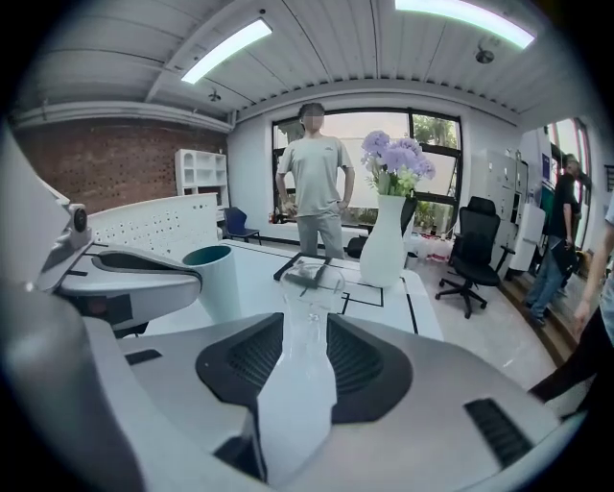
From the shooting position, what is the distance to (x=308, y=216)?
1159 millimetres

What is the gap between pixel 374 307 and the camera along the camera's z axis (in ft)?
0.816

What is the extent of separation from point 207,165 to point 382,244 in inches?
127.90

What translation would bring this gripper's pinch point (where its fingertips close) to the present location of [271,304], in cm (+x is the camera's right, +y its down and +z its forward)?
(-6.1, 6.6, 16.1)

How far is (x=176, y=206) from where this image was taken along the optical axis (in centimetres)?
23.6

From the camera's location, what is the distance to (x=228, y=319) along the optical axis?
0.209 metres

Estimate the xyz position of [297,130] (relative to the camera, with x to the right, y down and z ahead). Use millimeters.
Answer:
(-179, -2244, 2440)

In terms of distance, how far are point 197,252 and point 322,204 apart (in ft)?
3.275

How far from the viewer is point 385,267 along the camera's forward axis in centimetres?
28.6

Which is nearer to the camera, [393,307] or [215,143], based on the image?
[393,307]

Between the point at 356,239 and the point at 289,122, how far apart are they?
8.787ft

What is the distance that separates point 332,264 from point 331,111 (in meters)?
2.970

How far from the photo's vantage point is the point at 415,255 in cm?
189.3

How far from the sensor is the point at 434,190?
1.920m

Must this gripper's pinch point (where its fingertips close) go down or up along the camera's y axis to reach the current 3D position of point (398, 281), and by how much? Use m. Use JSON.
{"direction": "down", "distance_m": 0.041}

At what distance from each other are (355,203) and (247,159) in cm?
237.1

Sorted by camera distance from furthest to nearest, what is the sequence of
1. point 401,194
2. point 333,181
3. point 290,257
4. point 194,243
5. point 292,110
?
1. point 292,110
2. point 333,181
3. point 290,257
4. point 194,243
5. point 401,194

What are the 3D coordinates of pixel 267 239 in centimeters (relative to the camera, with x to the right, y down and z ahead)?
(-87.3, -8.4, 311.6)

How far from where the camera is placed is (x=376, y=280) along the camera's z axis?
0.300 metres

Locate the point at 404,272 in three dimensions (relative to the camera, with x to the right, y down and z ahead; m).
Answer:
(0.272, 0.080, 0.356)

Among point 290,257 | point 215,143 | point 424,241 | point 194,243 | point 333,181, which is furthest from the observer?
point 215,143

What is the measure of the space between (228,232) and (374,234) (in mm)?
2305

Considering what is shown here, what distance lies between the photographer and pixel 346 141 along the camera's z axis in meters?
2.210

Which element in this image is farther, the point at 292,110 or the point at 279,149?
the point at 279,149

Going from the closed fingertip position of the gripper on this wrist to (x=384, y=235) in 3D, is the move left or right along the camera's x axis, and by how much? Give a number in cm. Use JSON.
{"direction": "right", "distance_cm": 17.0}

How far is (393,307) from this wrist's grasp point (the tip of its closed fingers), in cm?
23.6

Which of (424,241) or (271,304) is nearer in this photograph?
(271,304)
